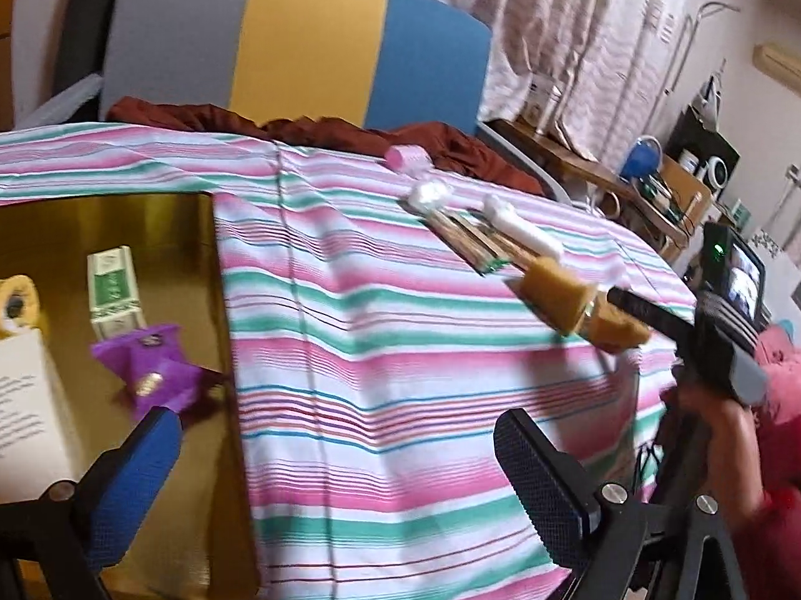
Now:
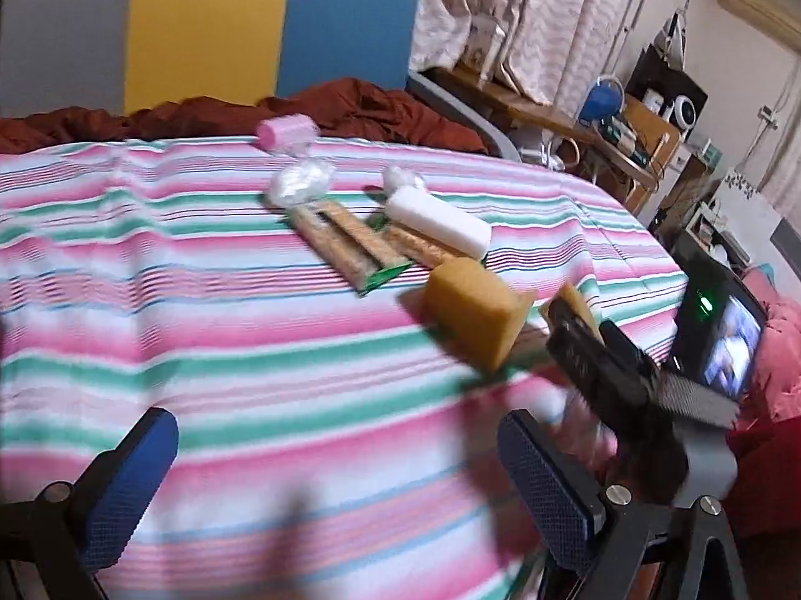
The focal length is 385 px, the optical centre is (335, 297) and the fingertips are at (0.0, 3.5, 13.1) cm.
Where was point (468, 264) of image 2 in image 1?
[553, 261]
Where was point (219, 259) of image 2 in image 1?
[383, 235]
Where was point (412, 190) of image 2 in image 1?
[507, 212]
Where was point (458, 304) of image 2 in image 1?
[551, 282]
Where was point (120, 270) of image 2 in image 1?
[307, 230]
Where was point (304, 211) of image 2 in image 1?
[438, 214]
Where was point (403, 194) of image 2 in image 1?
[503, 213]
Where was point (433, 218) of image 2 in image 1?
[525, 230]
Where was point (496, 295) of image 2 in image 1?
[575, 277]
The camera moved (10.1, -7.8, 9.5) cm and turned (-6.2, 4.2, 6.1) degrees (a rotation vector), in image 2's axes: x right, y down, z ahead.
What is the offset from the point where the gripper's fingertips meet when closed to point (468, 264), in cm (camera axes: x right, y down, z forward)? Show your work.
Match in image 1: (553, 261)
Lens distortion: too large to triangulate
Depth ≈ 27.9 cm
Right of the camera ≈ 10.1 cm
Down from the camera ≈ -2.5 cm
Offset = (right, down, depth) - fingertips = (10.1, -2.5, 27.9) - (0.0, 3.5, 13.1) = (10.1, -6.0, 14.8) cm
Would the fingertips close on that exact spot? no
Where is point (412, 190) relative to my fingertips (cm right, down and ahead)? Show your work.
Match in image 1: (507, 212)
Lens distortion: too large to triangulate
Depth ≈ 34.9 cm
Right of the camera ≈ 7.2 cm
Down from the camera ≈ -10.2 cm
Offset = (right, down, depth) - fingertips = (7.2, -10.2, 34.9) - (0.0, 3.5, 13.1) = (7.2, -13.7, 21.8) cm
Would the fingertips close on that exact spot? no
